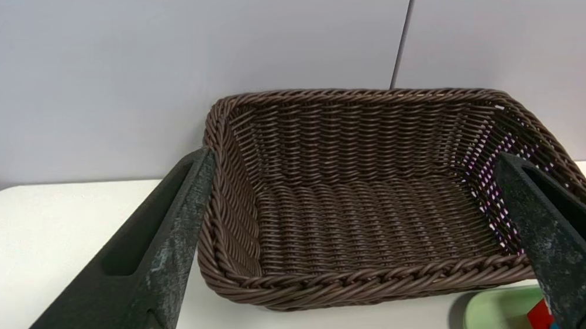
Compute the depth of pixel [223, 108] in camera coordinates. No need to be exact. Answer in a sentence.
From the viewpoint of this photo, pixel [223, 108] is 33 cm away.
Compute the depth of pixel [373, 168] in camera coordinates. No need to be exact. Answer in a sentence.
From the viewpoint of this photo, pixel [373, 168] is 39 cm away.
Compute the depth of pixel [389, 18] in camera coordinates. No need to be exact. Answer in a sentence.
From the viewpoint of this photo, pixel [389, 18] is 31 cm away.
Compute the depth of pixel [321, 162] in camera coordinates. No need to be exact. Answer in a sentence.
From the viewpoint of this photo, pixel [321, 162] is 38 cm away.
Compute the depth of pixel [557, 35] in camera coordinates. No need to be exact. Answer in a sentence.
From the viewpoint of this photo, pixel [557, 35] is 33 cm away.
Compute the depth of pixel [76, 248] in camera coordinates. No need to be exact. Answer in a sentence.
From the viewpoint of this photo, pixel [76, 248] is 35 cm away.
